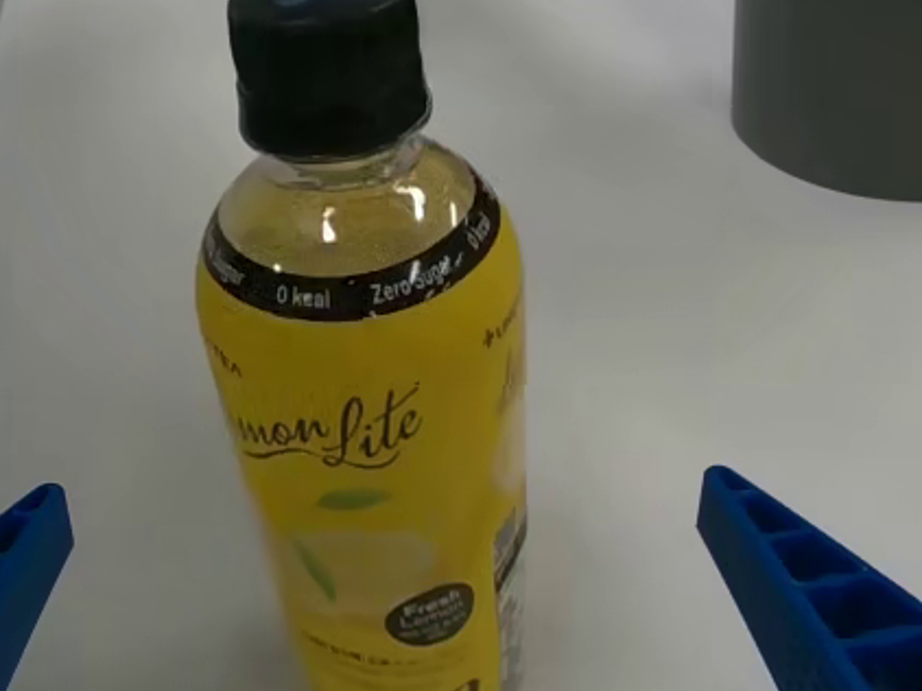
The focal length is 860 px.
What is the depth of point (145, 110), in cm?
57.1
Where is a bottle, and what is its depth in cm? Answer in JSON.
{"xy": [363, 420], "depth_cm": 14.5}
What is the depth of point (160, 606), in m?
0.274
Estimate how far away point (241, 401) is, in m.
0.154
